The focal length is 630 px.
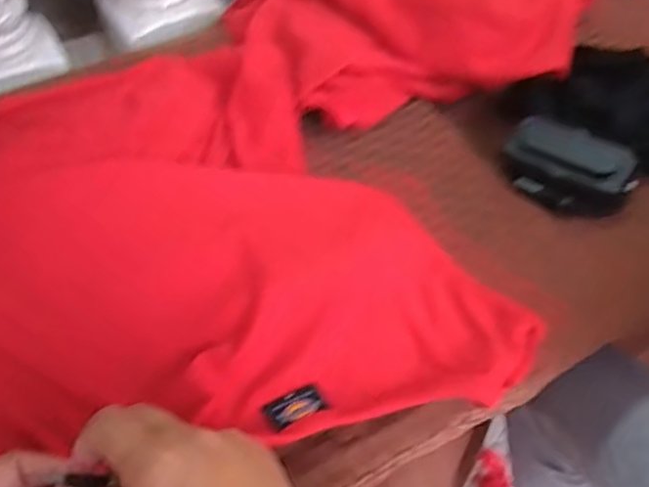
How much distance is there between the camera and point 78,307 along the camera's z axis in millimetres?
506

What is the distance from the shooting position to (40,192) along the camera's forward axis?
0.45 meters

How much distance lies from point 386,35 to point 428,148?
125 mm

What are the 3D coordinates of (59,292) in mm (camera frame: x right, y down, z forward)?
(-207, 39, 490)

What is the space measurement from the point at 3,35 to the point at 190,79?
0.802 feet

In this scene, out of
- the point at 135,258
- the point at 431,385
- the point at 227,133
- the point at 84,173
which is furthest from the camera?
the point at 227,133

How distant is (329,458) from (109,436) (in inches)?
7.12

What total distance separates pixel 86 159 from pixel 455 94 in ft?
1.16

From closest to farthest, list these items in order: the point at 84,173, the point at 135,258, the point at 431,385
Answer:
the point at 431,385 < the point at 84,173 < the point at 135,258

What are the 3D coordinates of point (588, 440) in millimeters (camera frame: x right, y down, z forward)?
(241, 180, 575)

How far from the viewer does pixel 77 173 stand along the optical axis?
1.526ft

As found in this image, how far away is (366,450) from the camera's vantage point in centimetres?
41.6

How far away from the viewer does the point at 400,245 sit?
1.623 ft

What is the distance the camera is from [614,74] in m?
0.66

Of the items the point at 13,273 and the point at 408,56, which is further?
the point at 408,56

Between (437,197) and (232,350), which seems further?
(437,197)

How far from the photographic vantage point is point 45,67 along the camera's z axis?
2.353ft

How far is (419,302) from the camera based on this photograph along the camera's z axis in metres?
0.46

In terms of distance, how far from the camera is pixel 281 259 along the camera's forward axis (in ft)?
1.50

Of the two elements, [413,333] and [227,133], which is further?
[227,133]

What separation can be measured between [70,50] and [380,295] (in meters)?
0.58

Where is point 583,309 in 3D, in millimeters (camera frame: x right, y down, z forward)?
(192, 49, 470)

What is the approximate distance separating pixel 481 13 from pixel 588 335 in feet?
1.03
